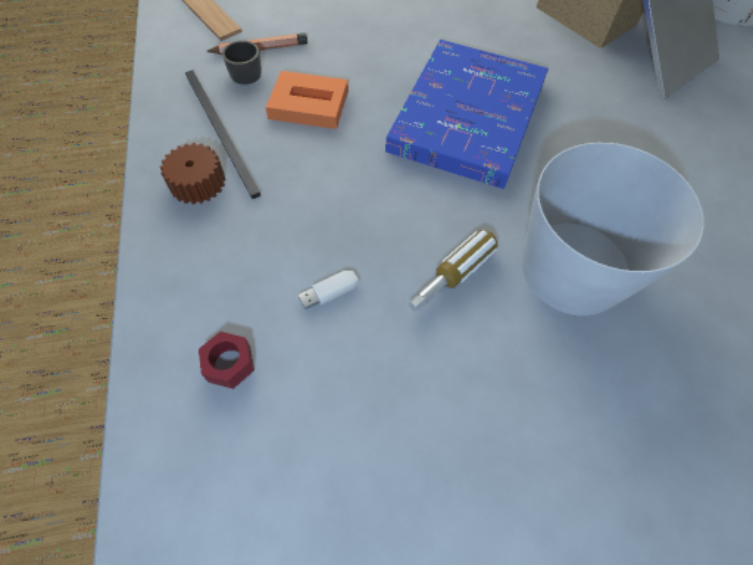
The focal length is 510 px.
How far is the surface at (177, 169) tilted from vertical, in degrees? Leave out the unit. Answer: 89
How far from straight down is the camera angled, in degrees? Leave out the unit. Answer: 29
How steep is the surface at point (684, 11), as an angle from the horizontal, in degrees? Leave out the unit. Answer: 50
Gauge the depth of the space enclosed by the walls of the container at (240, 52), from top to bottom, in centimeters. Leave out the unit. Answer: 2.0
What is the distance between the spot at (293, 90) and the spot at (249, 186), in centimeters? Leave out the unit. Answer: 11.7
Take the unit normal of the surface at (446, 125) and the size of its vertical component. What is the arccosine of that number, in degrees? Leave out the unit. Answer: 0
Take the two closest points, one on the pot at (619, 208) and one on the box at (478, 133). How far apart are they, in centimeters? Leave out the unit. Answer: 4.7
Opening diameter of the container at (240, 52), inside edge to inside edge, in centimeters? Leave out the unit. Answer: 3.0
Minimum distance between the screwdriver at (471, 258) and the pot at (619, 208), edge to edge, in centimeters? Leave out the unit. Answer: 2.0
